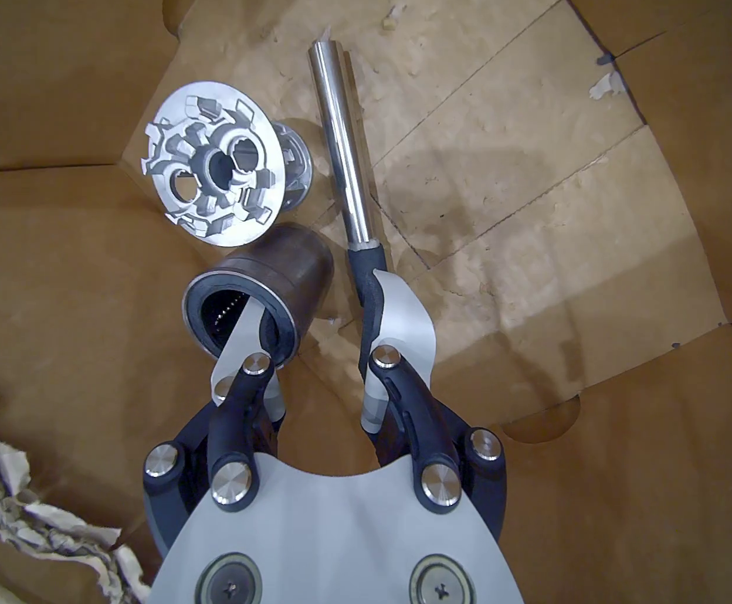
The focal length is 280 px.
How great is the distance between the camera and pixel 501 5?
104mm

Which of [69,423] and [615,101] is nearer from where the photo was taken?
[69,423]

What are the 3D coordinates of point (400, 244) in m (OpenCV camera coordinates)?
(0.016, -0.030, 0.153)

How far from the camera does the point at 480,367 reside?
0.178 meters

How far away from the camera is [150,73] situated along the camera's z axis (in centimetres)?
12.8

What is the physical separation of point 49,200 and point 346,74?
0.155 m

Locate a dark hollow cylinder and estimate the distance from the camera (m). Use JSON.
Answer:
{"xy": [286, 265], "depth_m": 0.122}

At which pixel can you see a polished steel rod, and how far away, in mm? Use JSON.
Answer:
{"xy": [342, 143], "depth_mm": 125}

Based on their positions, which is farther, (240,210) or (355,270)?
(355,270)

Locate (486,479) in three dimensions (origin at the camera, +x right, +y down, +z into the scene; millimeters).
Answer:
(28, 41, 66)

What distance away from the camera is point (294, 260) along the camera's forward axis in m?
0.129

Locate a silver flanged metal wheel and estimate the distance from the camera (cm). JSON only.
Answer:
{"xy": [213, 166], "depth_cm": 10.6}

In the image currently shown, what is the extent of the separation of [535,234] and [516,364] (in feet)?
0.259

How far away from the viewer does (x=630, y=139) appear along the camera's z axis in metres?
0.116

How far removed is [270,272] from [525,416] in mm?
184

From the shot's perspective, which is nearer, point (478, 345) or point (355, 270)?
point (355, 270)

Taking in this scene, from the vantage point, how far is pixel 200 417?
78mm

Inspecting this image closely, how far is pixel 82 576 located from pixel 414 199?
183 millimetres

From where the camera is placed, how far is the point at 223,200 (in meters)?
0.107

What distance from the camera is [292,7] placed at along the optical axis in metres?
0.113
